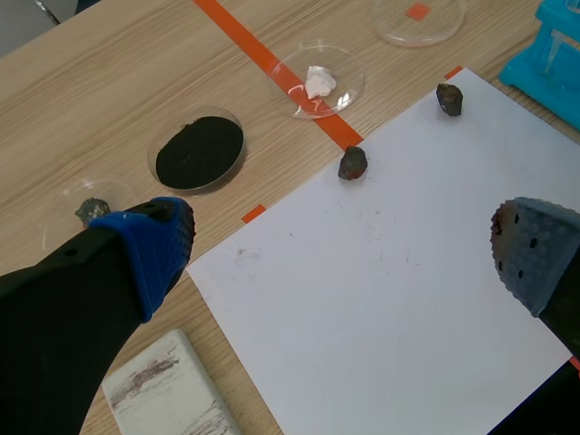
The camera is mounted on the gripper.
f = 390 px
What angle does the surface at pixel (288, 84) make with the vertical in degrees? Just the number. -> 89
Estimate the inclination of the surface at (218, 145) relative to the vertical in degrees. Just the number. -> 88
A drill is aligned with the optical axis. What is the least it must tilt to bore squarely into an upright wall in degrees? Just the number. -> 62
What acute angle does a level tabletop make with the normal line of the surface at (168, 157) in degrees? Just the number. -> 88
